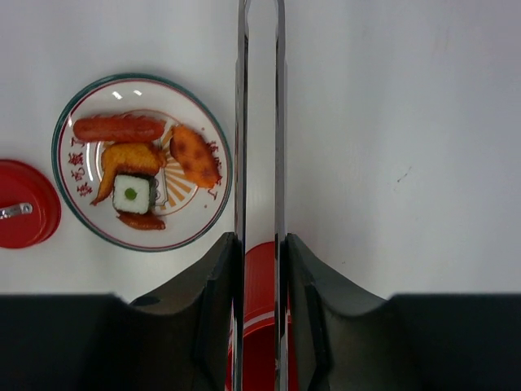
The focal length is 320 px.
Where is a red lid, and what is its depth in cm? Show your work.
Position in the image: (24, 185)
Edges: (30, 166), (30, 245)
Span in pixels = 245 − 166 = 79 px
Real span ≈ 9.5 cm
Distance from the camera = focal length × real span ÷ span in pixels = 320 × 9.5 ÷ 79 = 38.5 cm
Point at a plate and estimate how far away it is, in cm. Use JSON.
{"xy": [189, 208], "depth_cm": 37.9}
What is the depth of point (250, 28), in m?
0.329
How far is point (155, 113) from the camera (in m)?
0.344
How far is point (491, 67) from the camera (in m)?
0.340
